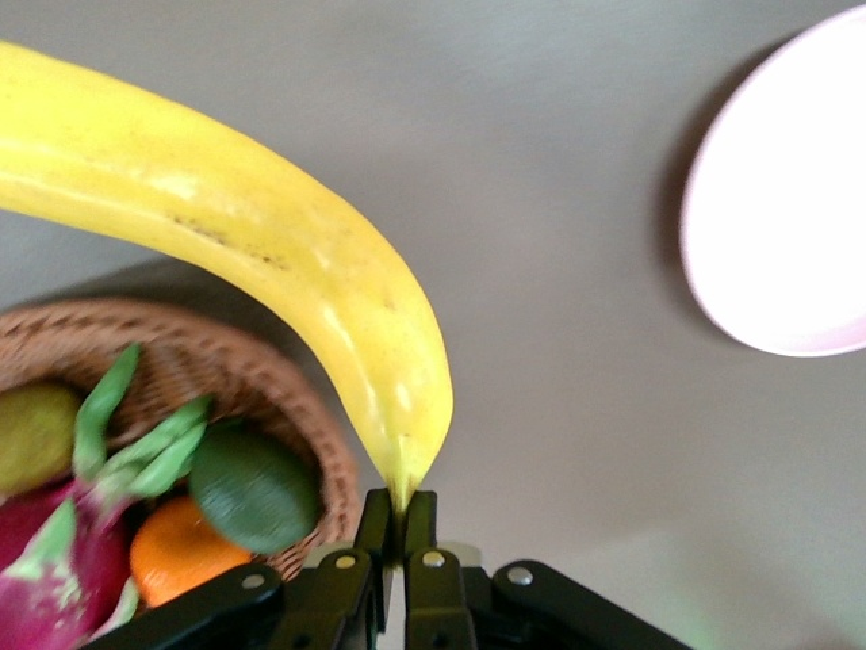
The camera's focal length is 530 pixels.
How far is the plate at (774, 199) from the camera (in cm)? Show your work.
Real size ≈ 17.7 cm
Edge pixels: (773, 54), (773, 352)
Size in the image = 352 − 54 = 298 px
Depth = focal length × real size ÷ size in the image = 530 × 17.7 ÷ 298 = 31.5 cm
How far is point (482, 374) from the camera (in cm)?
35.4
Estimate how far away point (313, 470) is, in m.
0.325
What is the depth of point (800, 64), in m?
0.282
